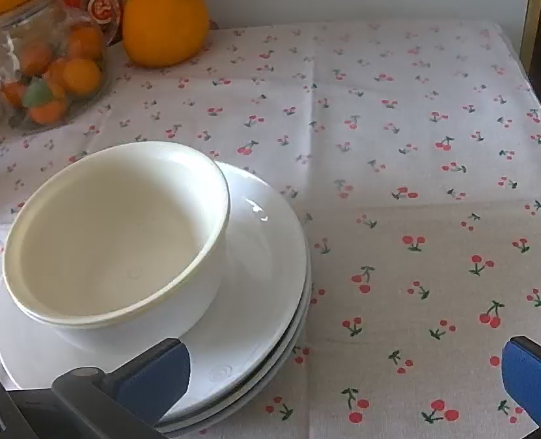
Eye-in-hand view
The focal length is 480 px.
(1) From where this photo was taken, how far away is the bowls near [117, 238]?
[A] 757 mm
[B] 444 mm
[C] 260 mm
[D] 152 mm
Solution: C
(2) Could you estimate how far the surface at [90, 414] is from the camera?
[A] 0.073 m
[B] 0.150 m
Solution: A
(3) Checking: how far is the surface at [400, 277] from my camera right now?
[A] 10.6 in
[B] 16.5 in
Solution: A
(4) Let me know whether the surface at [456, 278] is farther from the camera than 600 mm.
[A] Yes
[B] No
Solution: B
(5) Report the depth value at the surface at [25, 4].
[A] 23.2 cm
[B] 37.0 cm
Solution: B
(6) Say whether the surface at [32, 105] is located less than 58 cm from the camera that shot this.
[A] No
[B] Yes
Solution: B
